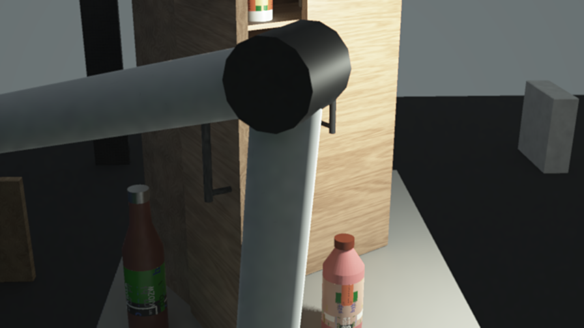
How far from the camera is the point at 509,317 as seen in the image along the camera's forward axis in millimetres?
2762

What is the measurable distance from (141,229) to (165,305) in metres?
0.134

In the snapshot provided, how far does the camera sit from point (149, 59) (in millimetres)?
1080

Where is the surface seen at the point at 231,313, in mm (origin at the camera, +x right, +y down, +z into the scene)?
(-81, 202, 964)

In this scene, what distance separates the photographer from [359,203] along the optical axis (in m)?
1.269

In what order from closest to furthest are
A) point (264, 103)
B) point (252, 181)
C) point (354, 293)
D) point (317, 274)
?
point (264, 103) → point (252, 181) → point (354, 293) → point (317, 274)

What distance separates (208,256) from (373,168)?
387mm

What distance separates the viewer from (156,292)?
104.2cm

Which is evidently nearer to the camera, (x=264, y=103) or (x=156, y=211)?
(x=264, y=103)

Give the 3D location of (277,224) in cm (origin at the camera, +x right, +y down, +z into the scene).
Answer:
(-1.1, 4.9, 57.8)

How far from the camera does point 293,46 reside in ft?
1.667

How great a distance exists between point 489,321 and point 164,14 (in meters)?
2.125

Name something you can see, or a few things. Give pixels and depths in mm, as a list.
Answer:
- bottle [342,286]: 1038 mm

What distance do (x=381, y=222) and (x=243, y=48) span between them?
0.845 metres

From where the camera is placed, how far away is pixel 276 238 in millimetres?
583

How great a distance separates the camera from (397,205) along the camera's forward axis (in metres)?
1.527

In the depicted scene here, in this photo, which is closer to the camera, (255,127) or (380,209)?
(255,127)

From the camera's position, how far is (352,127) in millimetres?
1206
